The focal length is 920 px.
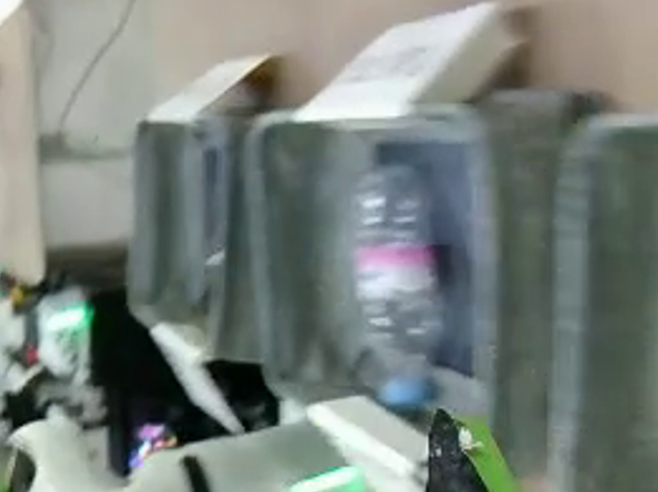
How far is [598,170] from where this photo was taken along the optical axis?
15.85 inches

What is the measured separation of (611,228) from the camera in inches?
16.25

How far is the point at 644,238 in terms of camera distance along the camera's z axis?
0.42 meters

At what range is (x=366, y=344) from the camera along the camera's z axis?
704 mm

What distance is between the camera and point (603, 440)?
1.435ft

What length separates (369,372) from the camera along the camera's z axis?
706mm

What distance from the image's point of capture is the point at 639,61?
0.49 metres

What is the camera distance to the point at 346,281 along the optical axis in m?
0.71

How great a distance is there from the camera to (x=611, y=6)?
50.5cm

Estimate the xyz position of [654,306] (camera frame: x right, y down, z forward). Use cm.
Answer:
(16.1, 2.9, 43.4)
